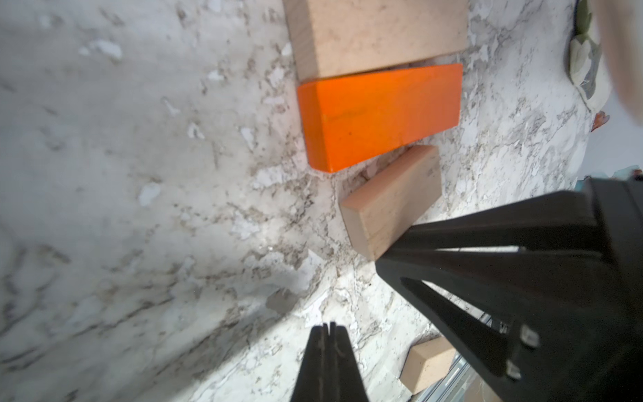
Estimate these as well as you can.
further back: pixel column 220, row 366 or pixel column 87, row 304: Pixel column 220, row 366
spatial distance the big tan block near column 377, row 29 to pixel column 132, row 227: 9.7 cm
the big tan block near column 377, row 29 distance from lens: 8.1 cm
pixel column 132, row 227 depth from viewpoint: 6.5 cm
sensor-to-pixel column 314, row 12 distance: 6.6 cm
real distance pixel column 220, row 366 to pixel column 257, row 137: 8.3 cm
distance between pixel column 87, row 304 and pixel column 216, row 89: 6.6 cm
